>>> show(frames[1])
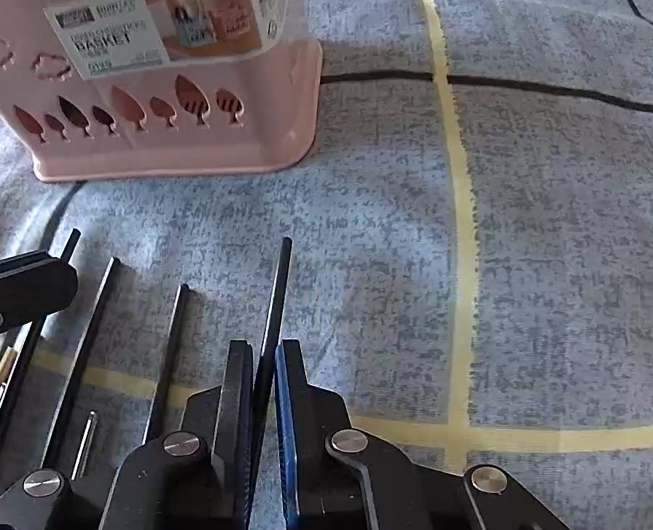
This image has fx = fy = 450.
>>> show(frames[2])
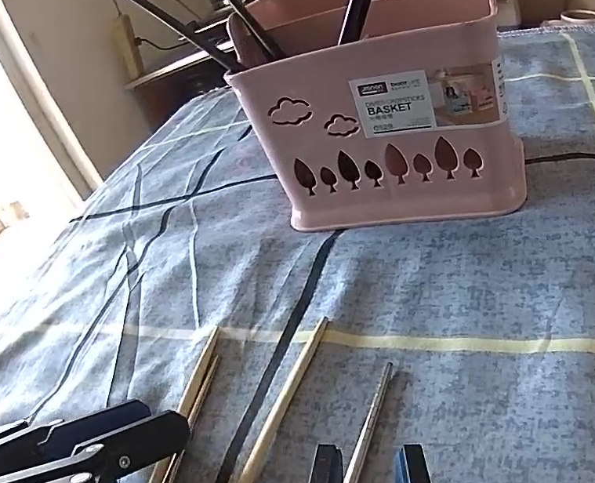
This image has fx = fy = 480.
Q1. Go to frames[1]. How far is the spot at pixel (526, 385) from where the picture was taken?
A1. That's 4.9 inches.

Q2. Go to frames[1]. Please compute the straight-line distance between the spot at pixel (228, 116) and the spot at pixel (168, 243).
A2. Roughly 2.1 inches in a straight line.

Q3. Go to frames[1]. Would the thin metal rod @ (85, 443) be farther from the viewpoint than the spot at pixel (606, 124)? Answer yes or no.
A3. No.

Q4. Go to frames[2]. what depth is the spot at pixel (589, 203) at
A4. The spot at pixel (589, 203) sits about 9.0 inches away.

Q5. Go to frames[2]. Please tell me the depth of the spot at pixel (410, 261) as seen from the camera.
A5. About 9.6 inches.

